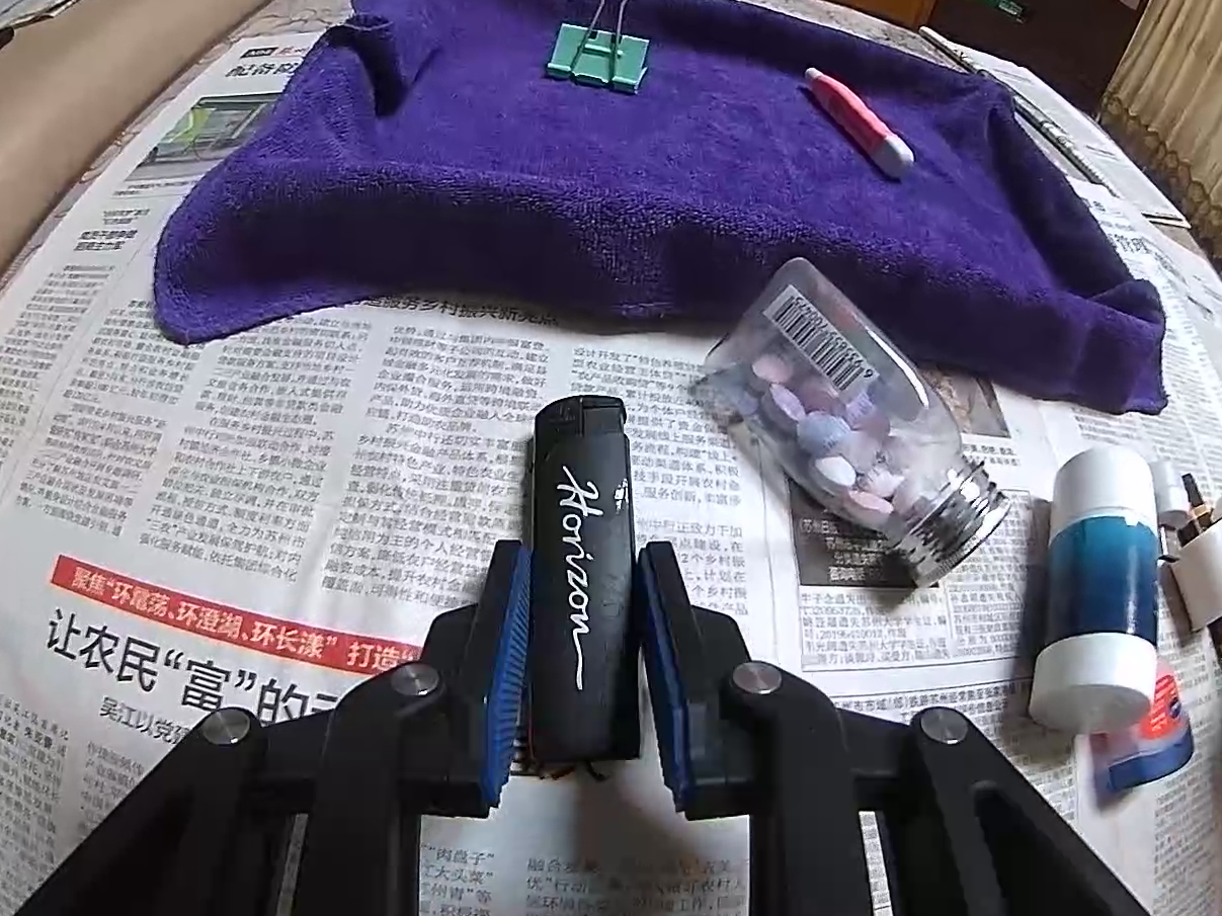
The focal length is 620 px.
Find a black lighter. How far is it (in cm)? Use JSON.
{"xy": [582, 532], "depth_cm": 11.6}
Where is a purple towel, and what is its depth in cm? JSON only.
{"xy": [976, 267], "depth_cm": 15.4}
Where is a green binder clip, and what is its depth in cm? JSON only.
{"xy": [599, 58], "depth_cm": 24.5}
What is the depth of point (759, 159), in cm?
22.7
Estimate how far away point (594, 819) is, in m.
0.099
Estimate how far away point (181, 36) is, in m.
0.245
